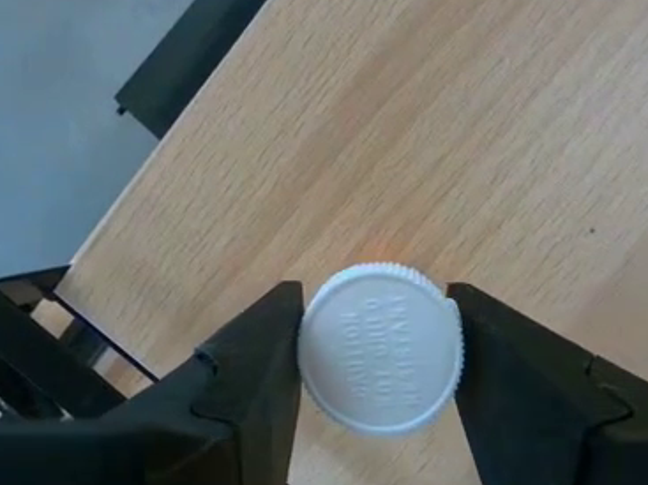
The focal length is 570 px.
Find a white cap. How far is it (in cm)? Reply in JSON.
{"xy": [382, 323], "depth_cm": 8.9}
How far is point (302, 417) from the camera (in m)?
0.155
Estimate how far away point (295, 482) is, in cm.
15.5
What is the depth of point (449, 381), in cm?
8.8
